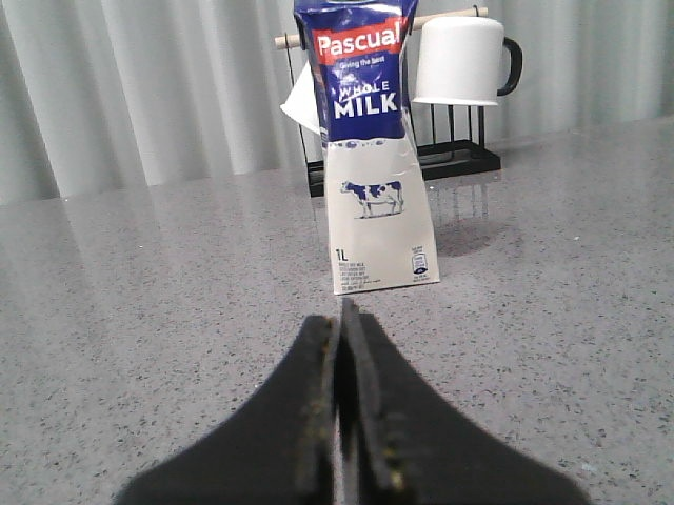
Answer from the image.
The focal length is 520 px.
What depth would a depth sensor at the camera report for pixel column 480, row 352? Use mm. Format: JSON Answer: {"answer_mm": 279}
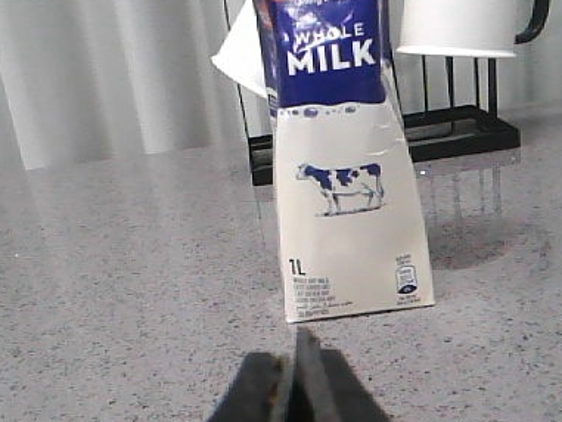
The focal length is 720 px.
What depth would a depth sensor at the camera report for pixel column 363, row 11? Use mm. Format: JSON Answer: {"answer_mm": 298}
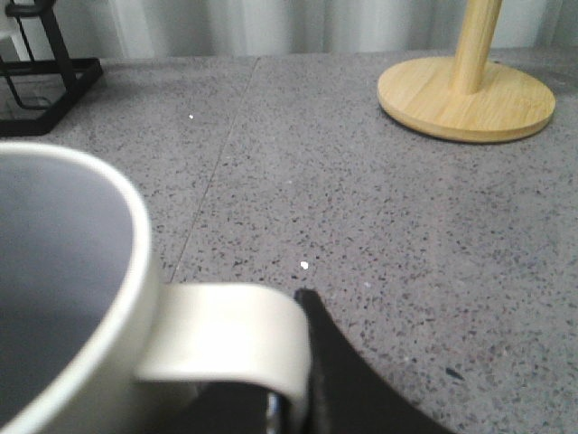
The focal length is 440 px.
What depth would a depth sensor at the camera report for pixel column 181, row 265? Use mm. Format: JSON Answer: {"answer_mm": 220}
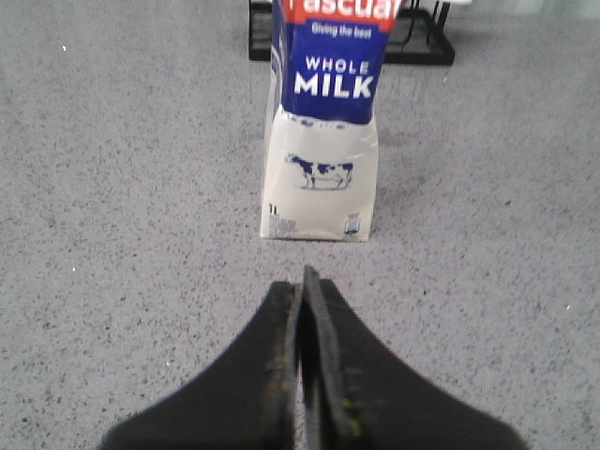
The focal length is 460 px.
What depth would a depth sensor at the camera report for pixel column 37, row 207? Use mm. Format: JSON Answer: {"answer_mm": 324}
